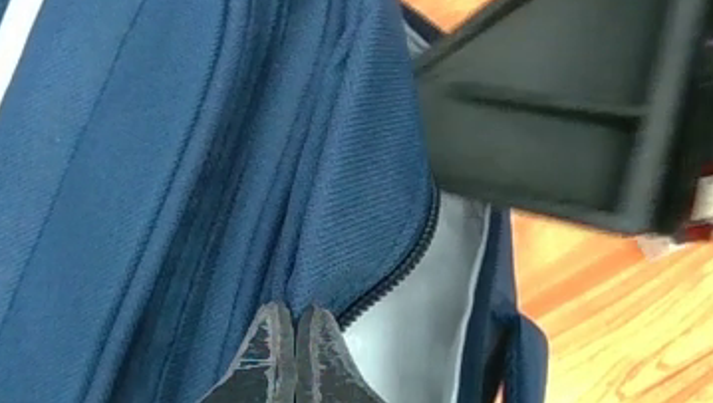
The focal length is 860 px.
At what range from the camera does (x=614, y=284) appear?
1.314 ft

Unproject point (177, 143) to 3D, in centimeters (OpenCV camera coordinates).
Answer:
(-3.5, -1.1, 16.4)

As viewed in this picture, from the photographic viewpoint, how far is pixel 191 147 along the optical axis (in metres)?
0.164

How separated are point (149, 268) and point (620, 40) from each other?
0.106 meters

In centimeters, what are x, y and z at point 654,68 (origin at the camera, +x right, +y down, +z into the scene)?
(6.0, -2.7, 17.8)

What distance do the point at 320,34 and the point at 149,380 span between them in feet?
0.251

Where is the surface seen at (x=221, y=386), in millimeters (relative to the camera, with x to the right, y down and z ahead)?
(-17, 23, 103)

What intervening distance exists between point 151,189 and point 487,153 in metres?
0.075

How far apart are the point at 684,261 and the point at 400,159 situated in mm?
277

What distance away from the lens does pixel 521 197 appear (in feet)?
0.612

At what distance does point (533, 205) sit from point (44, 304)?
0.102m

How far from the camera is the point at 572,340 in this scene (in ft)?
1.282

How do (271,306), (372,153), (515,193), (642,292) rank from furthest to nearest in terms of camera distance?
(642,292) > (515,193) > (372,153) > (271,306)

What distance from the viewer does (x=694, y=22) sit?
0.539 feet

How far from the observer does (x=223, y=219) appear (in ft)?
0.560

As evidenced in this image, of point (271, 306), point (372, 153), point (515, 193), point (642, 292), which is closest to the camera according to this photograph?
point (271, 306)

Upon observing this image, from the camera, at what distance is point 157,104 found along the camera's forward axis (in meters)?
0.167

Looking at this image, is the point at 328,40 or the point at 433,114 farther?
the point at 433,114

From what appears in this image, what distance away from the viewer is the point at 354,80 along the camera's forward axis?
0.166 meters

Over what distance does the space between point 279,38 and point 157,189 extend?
1.61 inches

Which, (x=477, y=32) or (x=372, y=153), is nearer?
(x=372, y=153)

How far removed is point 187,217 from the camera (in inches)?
6.58
